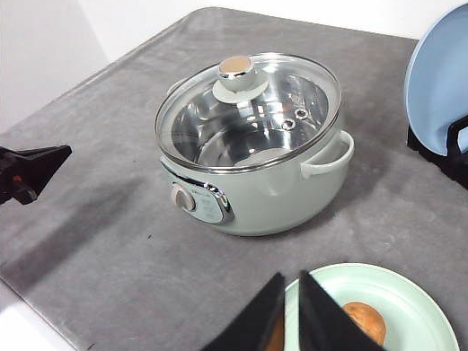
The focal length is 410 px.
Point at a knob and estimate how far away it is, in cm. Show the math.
Position in the image: (181, 198)
Endpoints: (172, 190), (193, 209)
Size in the image = √((193 − 172)² + (209 − 190)²) = 28 px
Physical size ≈ 3.4 cm
Distance = focal length × physical size / size in the image = 410 × 3.4 / 28 = 49.8 cm
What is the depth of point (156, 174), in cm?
65.8
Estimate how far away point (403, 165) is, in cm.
59.3
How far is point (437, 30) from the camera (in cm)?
49.8
